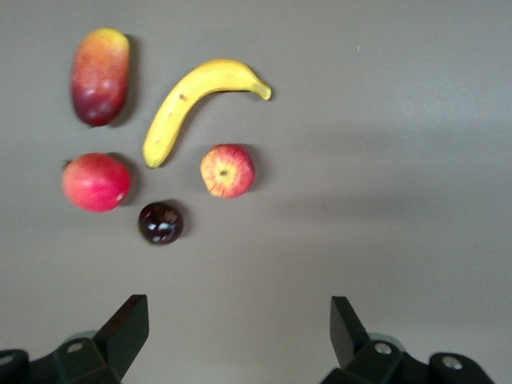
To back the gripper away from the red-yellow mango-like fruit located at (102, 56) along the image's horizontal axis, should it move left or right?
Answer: right
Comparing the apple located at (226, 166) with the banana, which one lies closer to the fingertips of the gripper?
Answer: the apple
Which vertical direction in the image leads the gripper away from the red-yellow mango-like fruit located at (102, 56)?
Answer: down
